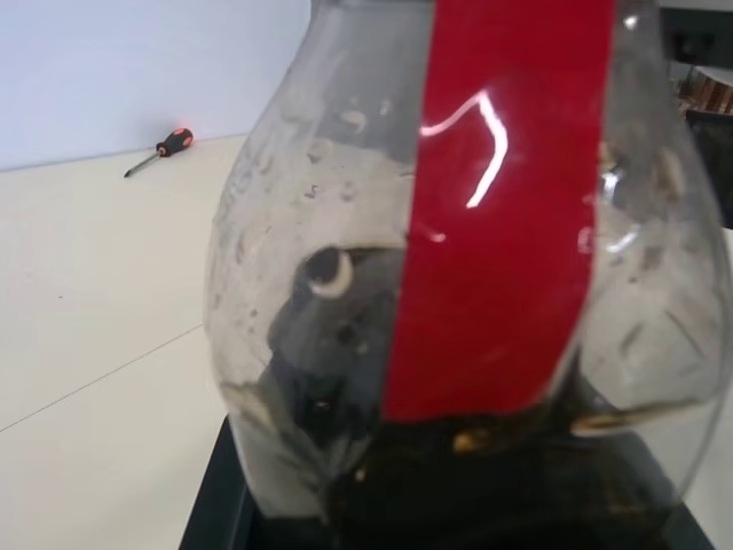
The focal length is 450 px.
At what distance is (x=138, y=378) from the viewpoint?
0.866ft

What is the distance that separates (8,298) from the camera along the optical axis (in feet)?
1.035

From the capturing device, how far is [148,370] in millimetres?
270

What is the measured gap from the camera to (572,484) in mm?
58

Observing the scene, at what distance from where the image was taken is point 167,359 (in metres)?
0.281

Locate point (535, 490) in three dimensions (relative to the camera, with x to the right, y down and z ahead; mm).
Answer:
(21, 27, 58)

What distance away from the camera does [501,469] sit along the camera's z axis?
0.192 ft

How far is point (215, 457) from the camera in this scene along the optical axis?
0.068 metres

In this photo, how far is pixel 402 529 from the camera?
56mm

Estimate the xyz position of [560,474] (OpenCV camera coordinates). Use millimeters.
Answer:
(25, 26, 59)

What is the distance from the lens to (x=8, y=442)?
216 millimetres

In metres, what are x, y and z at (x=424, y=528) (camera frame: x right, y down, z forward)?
(0.007, 0.031, 0.056)
